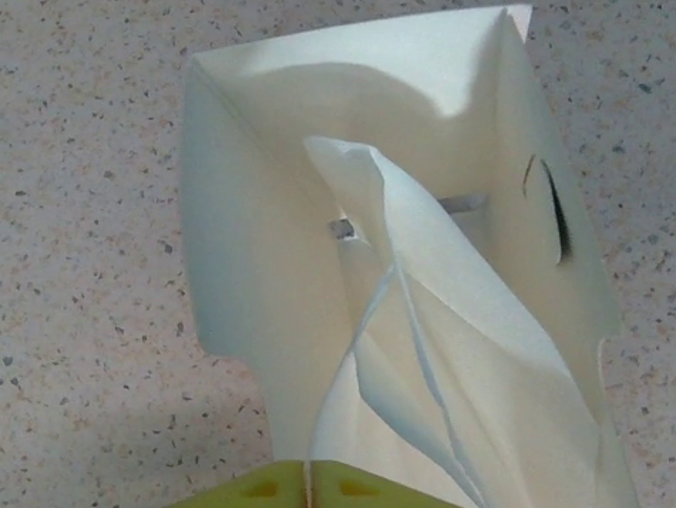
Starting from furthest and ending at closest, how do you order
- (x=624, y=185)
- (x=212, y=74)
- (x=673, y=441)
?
1. (x=624, y=185)
2. (x=673, y=441)
3. (x=212, y=74)

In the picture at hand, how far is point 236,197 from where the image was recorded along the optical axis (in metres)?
0.109

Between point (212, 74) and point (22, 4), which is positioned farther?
point (22, 4)

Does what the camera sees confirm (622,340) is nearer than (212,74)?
No

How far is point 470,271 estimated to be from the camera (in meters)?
0.106

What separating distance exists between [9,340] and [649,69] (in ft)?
0.883

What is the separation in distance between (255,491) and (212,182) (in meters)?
0.054

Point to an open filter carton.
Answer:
(255,219)

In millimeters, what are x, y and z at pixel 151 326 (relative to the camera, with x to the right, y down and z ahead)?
(-72, 28, 209)

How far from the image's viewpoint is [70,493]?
0.647 feet

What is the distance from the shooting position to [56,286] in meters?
0.216

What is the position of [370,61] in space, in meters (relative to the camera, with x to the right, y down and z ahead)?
(0.005, -0.033, 0.097)

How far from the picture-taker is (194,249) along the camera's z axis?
3.82 inches

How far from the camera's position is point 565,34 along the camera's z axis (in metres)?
0.225

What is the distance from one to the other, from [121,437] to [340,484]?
5.96 inches

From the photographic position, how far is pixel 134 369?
0.676 feet

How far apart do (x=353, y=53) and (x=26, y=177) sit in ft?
0.618

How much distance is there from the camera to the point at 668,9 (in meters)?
0.225

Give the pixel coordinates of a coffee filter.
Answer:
(454, 404)
